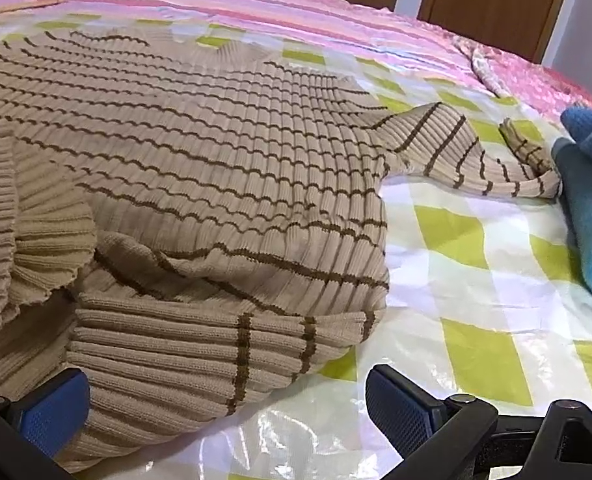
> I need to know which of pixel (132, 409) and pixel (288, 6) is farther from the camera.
pixel (288, 6)
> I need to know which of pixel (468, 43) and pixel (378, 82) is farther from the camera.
pixel (468, 43)
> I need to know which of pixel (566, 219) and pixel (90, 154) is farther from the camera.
pixel (566, 219)
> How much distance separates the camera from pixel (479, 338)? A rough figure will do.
27 centimetres
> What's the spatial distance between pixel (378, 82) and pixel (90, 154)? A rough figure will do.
43 centimetres
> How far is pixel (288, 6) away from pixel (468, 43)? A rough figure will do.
56 centimetres
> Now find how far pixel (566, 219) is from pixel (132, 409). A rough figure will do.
42 centimetres
